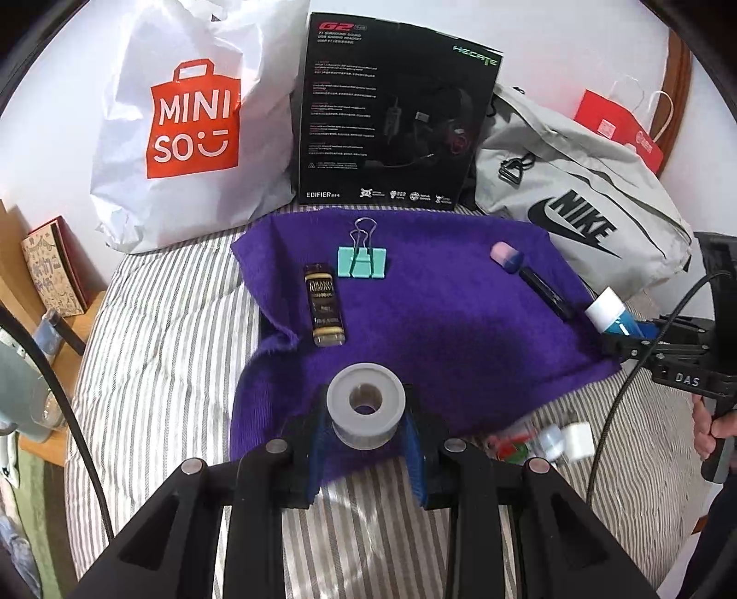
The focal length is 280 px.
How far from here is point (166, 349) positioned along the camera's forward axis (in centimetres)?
19.1

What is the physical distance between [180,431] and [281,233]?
0.187 meters

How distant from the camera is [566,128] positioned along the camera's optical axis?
21.4 cm

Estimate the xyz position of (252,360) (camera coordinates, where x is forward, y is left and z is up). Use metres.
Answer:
(0.147, 0.062, -0.023)

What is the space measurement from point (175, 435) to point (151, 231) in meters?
0.204

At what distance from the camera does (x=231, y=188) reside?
0.225 meters

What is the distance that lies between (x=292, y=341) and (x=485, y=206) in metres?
0.330

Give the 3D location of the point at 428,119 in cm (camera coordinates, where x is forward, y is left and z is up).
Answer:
(25.2, -7.2, 22.3)

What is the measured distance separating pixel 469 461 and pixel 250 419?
0.107 meters

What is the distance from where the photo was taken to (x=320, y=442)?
8.3 centimetres

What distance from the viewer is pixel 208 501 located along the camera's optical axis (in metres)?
0.057

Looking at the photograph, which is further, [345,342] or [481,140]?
[481,140]

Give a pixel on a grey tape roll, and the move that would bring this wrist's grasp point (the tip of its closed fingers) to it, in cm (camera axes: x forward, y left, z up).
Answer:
[366,403], offset (-2.3, -0.1, 0.2)

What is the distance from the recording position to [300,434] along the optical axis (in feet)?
0.273

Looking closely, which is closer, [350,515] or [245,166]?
[350,515]

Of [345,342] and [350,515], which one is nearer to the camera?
[350,515]

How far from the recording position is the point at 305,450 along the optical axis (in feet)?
0.248

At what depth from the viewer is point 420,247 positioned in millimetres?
288
